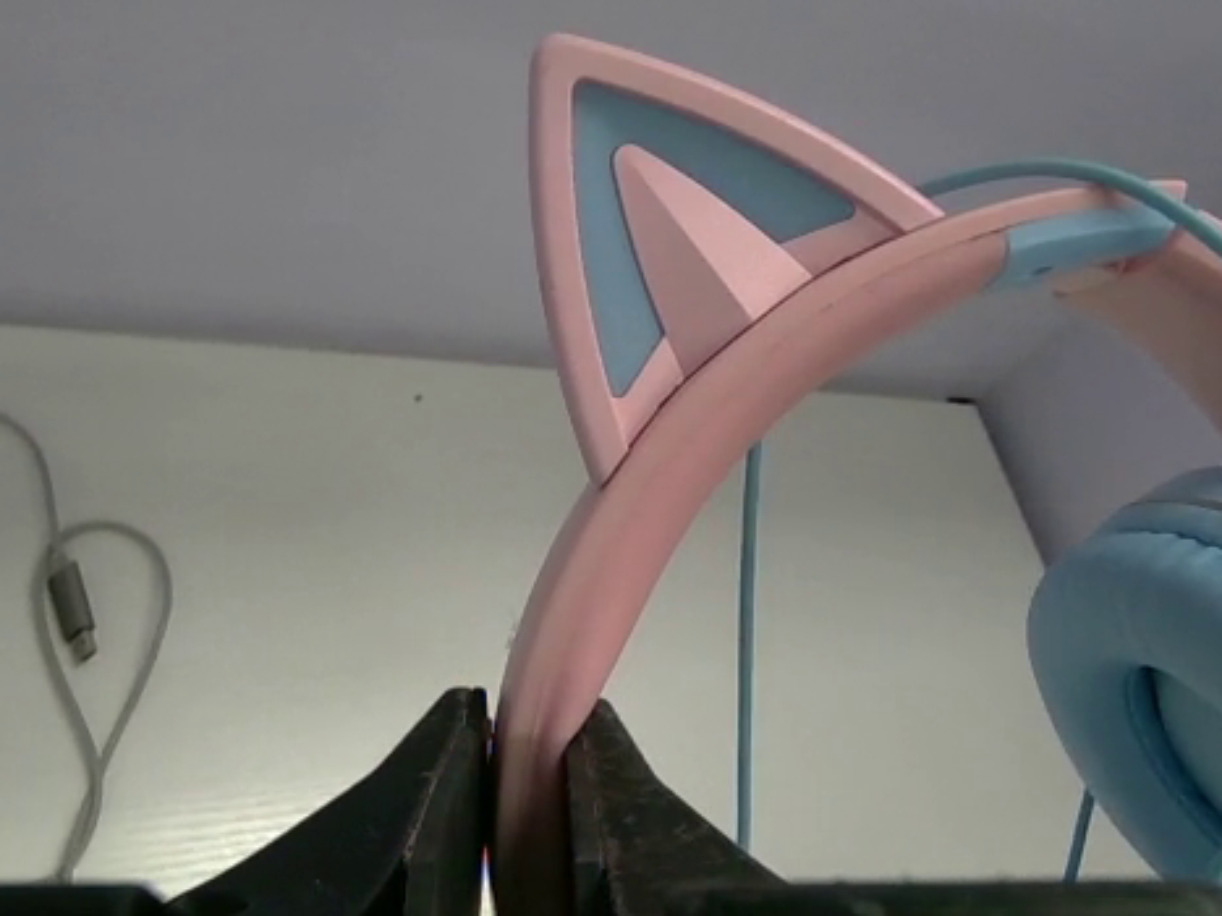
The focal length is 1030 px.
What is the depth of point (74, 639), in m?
0.47
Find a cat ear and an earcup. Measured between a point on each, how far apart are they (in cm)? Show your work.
Cat ear: at (692, 205), depth ≈ 12.1 cm
Earcup: at (1184, 626), depth ≈ 12.8 cm
Difference across the image ≈ 8.0 cm
Depth difference = 12.8 - 12.1 = 0.7 cm
Straight-line distance = sqrt(difference across the image^2 + depth difference^2) = sqrt(8.0^2 + 0.7^2) = 8.0 cm
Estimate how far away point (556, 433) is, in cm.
64.3
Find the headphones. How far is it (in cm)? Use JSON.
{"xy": [726, 257], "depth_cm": 12.2}
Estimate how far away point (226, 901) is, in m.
0.07
